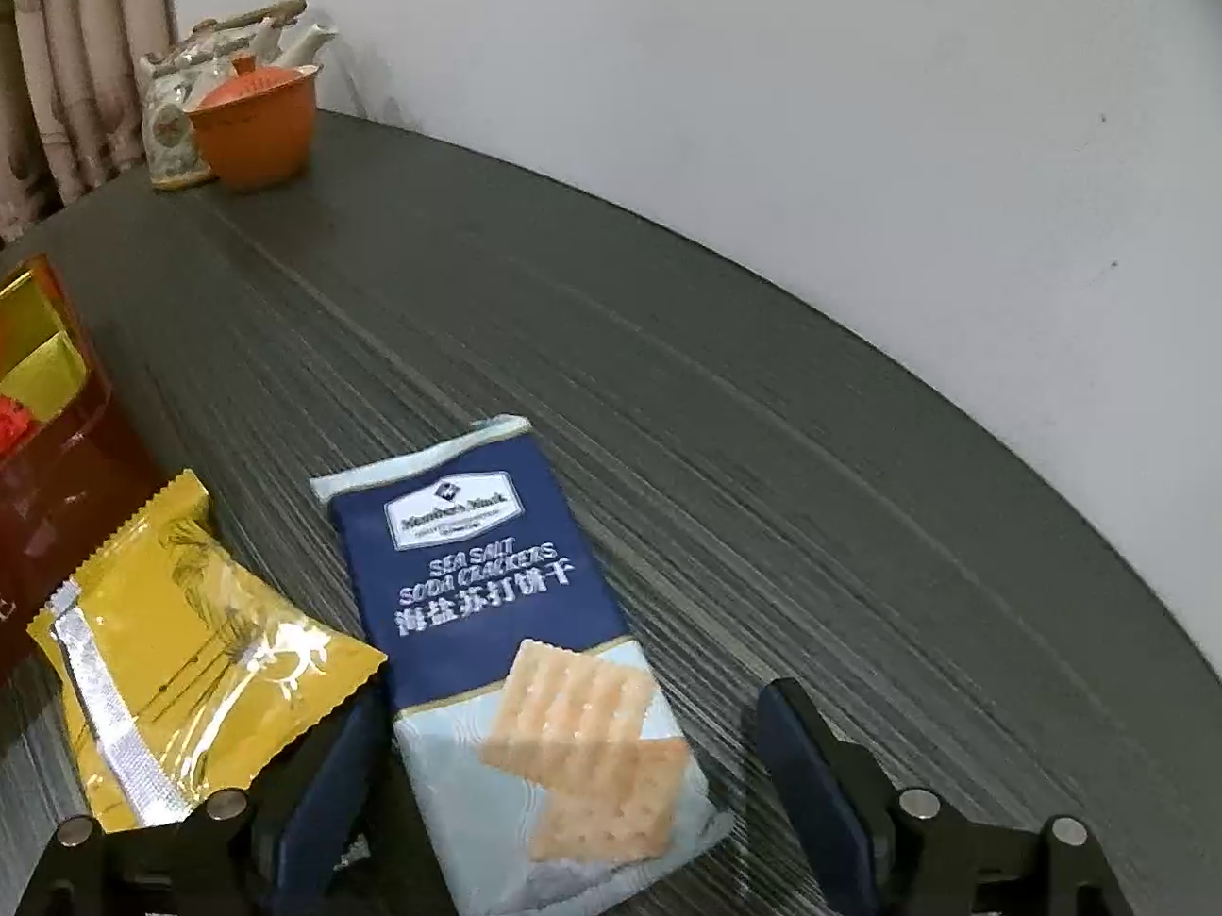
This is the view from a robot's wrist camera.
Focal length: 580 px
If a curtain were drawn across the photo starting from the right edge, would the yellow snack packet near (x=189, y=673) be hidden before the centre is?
no
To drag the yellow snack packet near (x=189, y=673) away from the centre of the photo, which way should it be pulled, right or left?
left
